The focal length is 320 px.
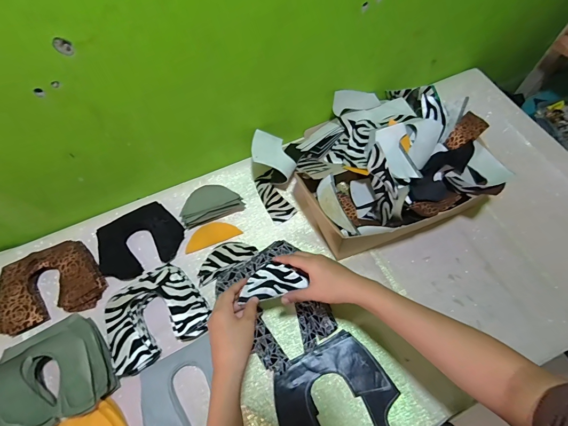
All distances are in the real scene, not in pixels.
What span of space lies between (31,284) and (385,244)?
2.179 feet

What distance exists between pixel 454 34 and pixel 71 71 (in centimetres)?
74.9

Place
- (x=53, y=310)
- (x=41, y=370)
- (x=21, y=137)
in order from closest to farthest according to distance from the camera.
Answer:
(x=21, y=137) → (x=41, y=370) → (x=53, y=310)

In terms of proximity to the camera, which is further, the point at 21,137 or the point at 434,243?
the point at 434,243

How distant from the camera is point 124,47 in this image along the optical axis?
42.8 cm

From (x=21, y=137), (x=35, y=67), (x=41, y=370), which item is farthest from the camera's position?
(x=41, y=370)

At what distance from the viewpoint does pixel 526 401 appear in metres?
0.316

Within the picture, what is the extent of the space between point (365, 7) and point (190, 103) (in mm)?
337

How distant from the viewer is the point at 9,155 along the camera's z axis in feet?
1.580

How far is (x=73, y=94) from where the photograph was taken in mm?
445

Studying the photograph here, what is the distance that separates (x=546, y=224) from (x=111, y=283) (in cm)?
85.7

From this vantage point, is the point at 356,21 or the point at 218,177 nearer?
the point at 356,21

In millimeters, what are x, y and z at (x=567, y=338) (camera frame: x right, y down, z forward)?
(474, 210, 529)

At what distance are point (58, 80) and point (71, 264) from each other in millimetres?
334

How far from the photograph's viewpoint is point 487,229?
0.627m

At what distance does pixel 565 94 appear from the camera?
1006 millimetres

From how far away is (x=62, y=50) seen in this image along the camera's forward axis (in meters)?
0.399

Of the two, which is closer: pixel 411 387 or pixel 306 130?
pixel 411 387

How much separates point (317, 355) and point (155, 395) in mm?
269

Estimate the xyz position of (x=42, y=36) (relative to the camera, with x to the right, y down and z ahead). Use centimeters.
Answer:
(-29.0, -21.2, 38.1)

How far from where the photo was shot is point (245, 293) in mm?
475

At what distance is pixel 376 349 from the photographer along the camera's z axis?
21.25 inches

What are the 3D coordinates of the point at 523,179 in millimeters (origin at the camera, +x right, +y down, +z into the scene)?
(500, -71, 660)
